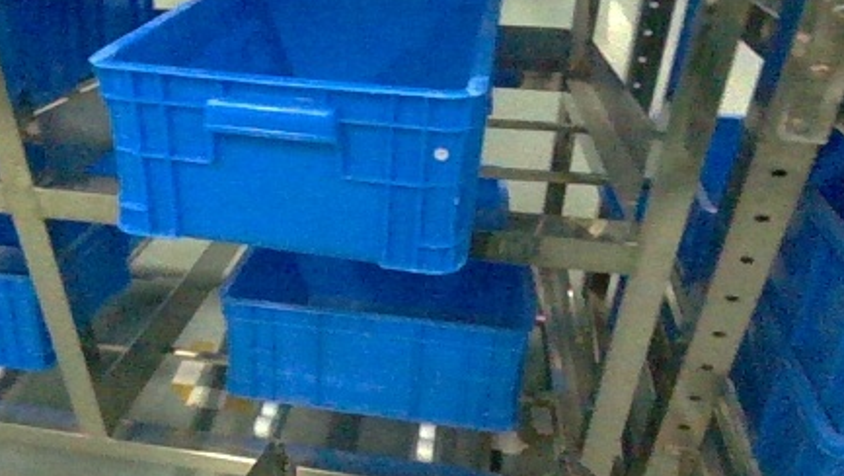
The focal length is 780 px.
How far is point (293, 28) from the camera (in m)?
1.016
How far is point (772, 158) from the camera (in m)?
0.691
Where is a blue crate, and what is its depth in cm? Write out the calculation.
Pixel: (355, 338)
Edges: (226, 315), (526, 350)
Apparent size = √((526 − 226)² + (350 − 315)²) = 302 px
Physical size ≈ 40.2 cm
Distance = focal length × physical size ÷ apparent size = 780 × 40.2 ÷ 302 = 103.8 cm
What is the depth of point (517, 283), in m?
1.152
